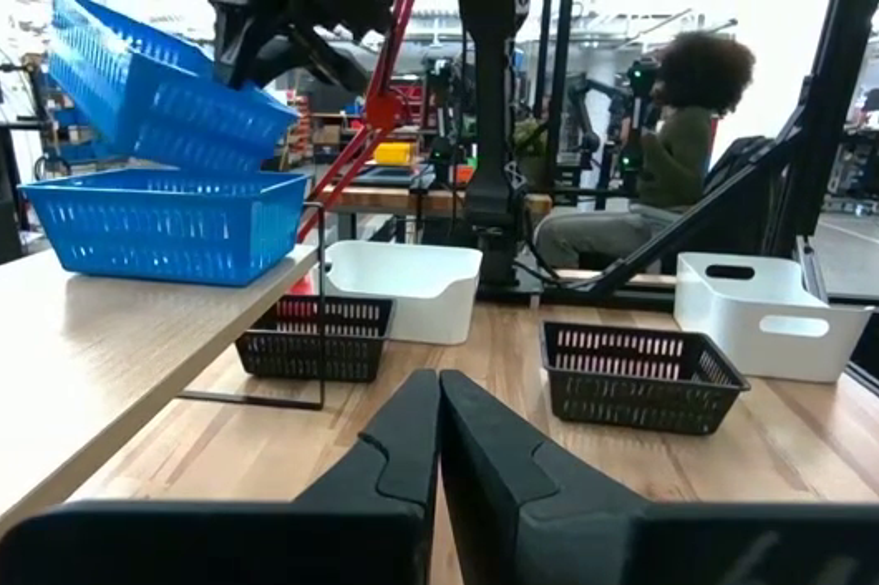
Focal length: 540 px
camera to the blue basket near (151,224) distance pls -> I'd estimate 33.2 cm.
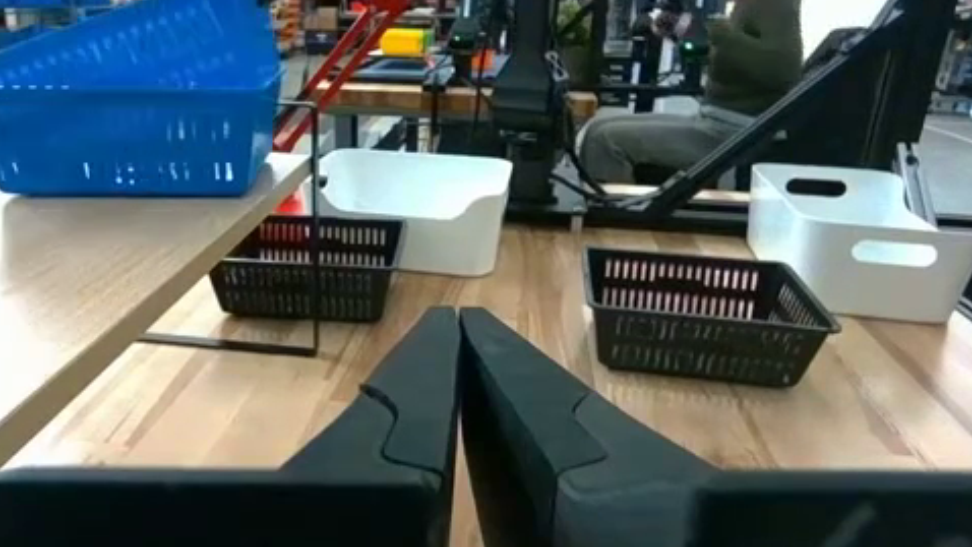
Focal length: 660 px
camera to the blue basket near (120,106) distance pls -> I'd estimate 32.5 cm.
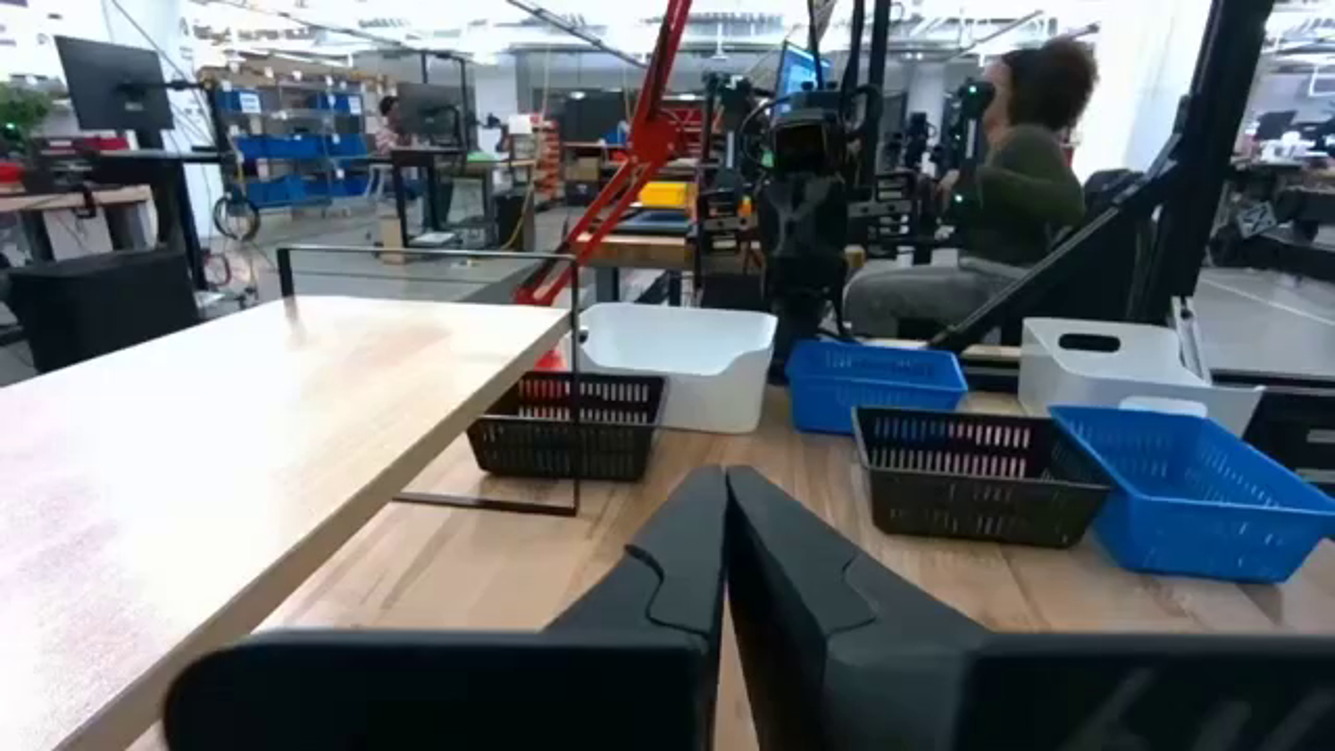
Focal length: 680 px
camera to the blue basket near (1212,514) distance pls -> I'd estimate 39.0 cm.
